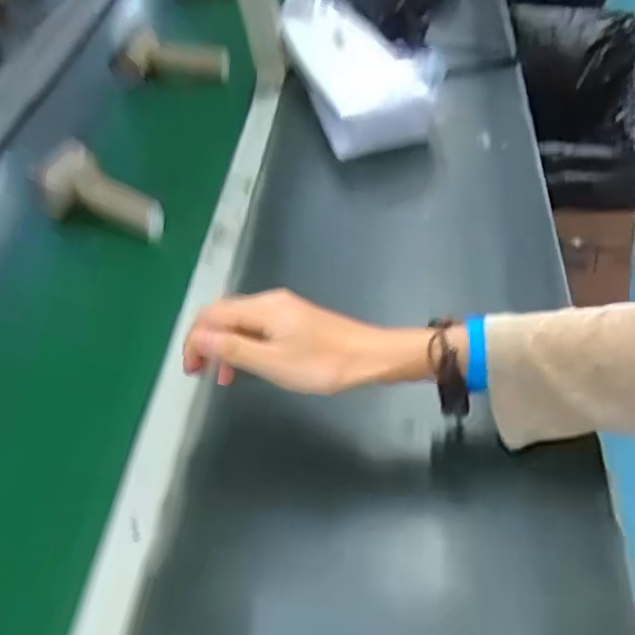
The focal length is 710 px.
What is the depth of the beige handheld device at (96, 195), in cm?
70.3
